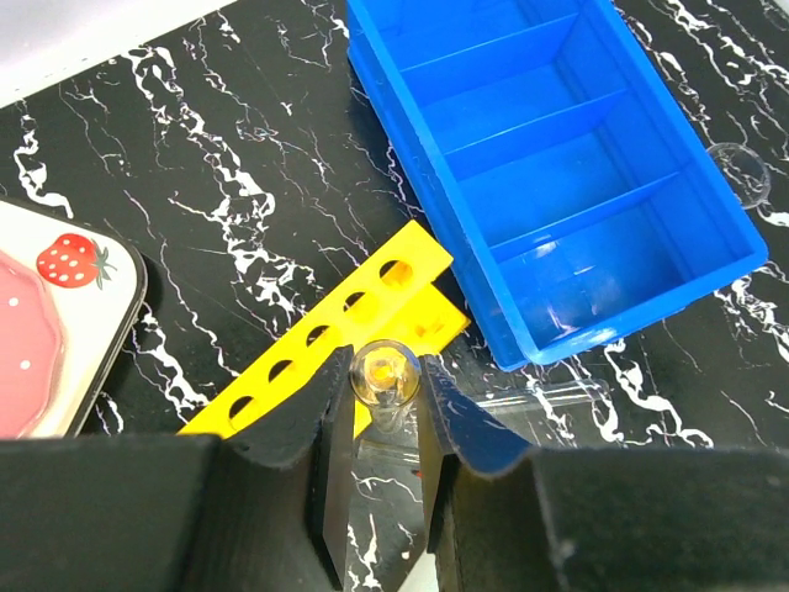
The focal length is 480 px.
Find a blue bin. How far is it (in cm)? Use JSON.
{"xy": [571, 247], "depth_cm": 41.7}
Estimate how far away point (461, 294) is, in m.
0.409
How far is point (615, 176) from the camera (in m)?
0.437
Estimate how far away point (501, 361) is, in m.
0.383
